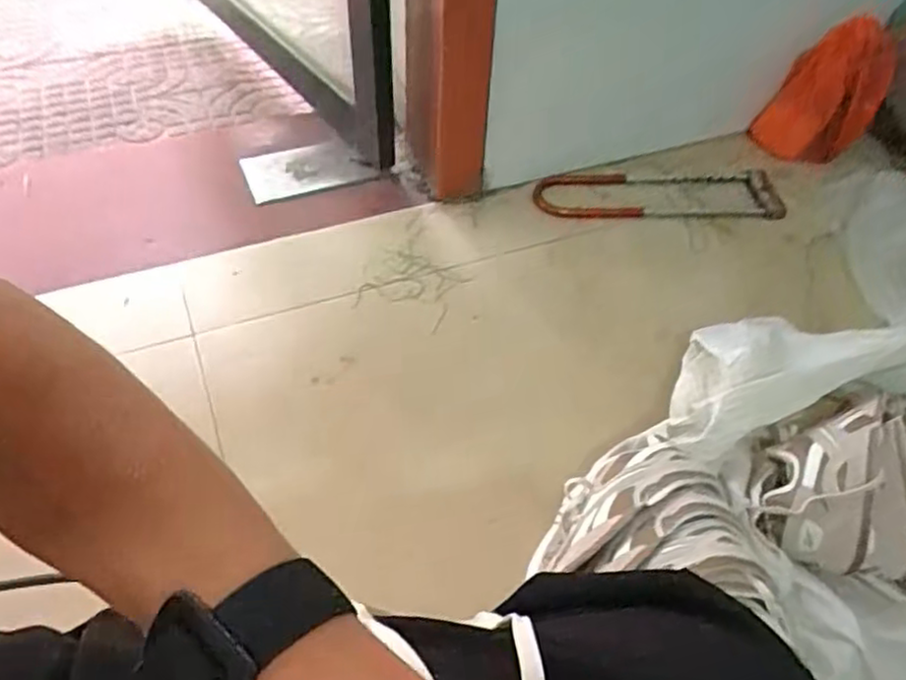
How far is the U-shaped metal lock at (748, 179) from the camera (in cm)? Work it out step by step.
Edges: (531, 193), (778, 193)
Actual size: about 39.1 cm
Size in the image = 778 - 531 = 247 px
Focal length: about 700 px
Depth = focal length * actual size / size in the image = 700 * 39.1 / 247 = 110.8 cm
